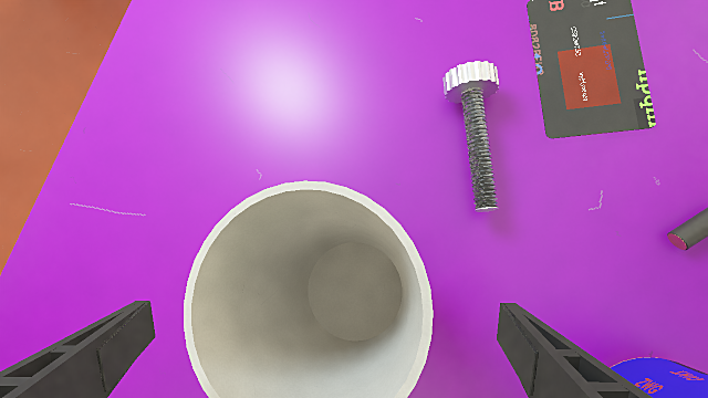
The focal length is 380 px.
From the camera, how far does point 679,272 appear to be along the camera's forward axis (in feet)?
0.62

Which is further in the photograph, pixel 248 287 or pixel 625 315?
pixel 625 315

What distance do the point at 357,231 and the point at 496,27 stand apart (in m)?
0.15

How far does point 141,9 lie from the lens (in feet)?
0.93

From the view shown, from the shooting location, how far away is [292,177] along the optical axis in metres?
0.24

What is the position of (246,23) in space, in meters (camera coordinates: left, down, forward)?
(0.074, -0.121, 0.263)

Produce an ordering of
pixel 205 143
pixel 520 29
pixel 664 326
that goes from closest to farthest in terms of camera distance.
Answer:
pixel 664 326 < pixel 520 29 < pixel 205 143

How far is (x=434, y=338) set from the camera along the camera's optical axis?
0.672 ft

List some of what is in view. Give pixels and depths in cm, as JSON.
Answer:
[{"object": "card", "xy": [589, 67], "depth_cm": 21.2}, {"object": "cup", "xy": [308, 299], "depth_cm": 21.7}, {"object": "bolt", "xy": [471, 92], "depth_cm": 20.4}]

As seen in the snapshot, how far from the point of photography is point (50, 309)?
254 mm

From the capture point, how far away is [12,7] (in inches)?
56.55

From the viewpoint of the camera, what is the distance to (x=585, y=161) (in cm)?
20.5

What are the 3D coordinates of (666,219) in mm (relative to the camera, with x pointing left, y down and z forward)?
(-158, 10, 193)

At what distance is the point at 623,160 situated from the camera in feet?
0.66

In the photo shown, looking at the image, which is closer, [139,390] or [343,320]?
[343,320]

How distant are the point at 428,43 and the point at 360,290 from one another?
154mm

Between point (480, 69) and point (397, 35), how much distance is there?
0.07 m
